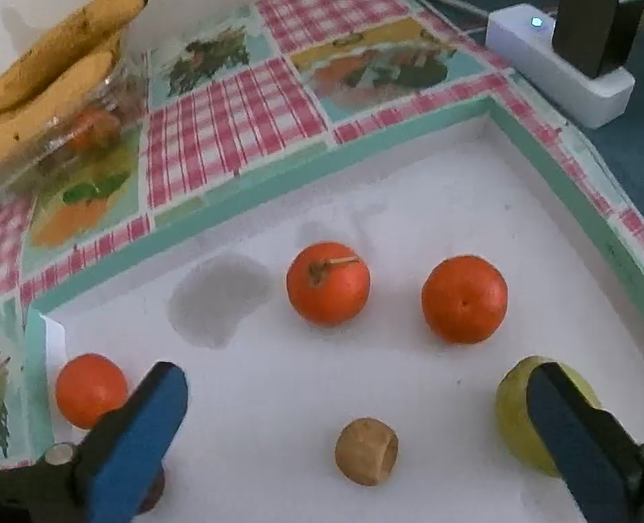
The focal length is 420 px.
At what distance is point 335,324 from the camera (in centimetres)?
17.7

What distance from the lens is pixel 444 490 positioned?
0.474 ft

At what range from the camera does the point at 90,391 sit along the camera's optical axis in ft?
0.546

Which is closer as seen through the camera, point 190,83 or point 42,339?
point 42,339

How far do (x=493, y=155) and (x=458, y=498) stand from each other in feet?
0.577

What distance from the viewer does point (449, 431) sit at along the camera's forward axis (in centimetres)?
15.5

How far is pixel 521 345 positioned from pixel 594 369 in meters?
0.037

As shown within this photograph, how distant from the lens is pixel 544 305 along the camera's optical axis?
171 mm

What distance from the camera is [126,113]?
29.7 centimetres

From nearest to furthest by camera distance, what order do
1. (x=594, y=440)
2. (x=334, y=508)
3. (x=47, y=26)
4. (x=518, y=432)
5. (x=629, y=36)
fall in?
(x=594, y=440)
(x=518, y=432)
(x=334, y=508)
(x=629, y=36)
(x=47, y=26)

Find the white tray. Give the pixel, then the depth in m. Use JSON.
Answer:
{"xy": [491, 515], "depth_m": 0.135}

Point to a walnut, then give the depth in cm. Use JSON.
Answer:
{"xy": [366, 450], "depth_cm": 14.1}

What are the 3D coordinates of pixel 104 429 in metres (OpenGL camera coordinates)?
(-0.047, -0.036, -0.076)

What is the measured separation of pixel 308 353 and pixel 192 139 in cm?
17.3

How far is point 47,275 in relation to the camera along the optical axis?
242mm

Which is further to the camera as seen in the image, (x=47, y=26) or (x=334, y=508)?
(x=47, y=26)

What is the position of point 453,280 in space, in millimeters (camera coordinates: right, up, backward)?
(50, -8, -155)

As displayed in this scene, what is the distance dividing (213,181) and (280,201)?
0.184 feet

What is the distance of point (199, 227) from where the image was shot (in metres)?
0.209
